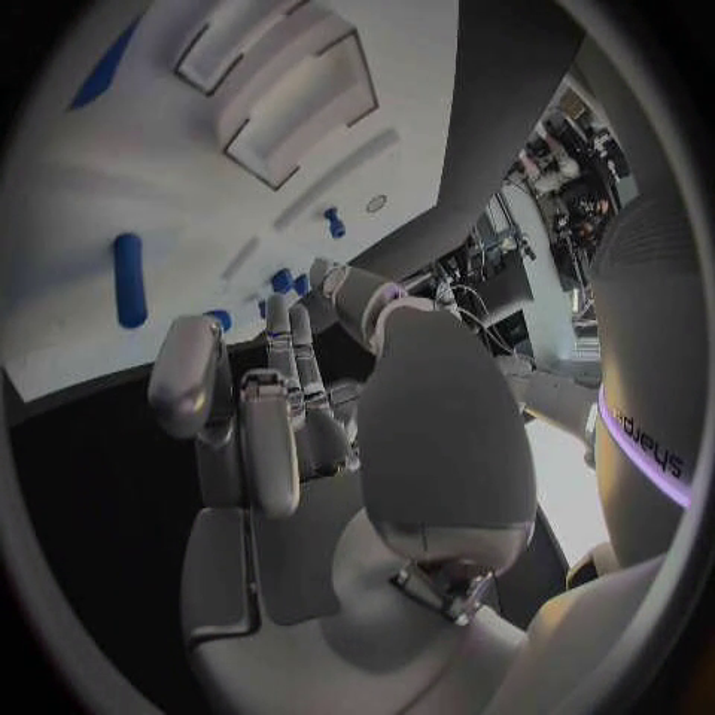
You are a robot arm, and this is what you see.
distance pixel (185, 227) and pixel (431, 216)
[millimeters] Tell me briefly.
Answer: Looks like 328 millimeters.
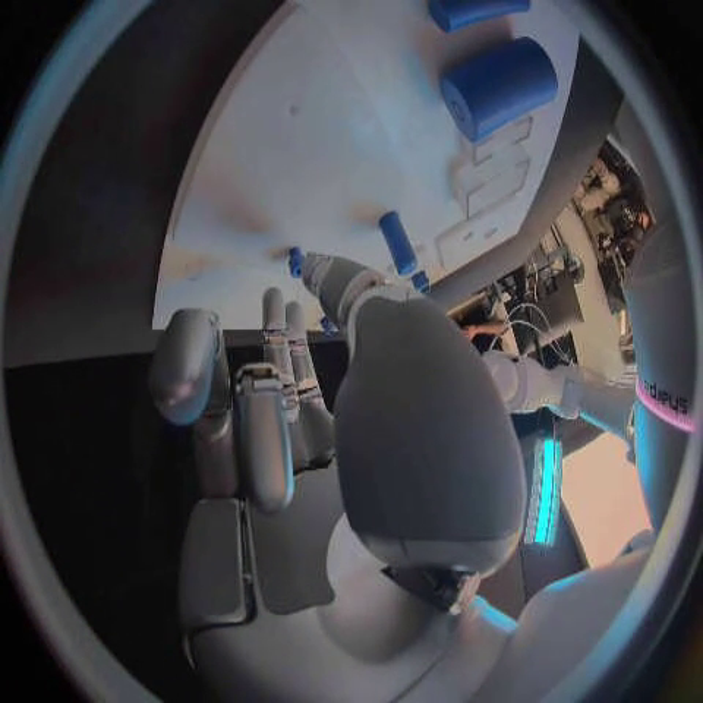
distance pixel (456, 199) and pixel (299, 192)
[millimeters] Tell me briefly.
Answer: Looks like 147 millimeters.
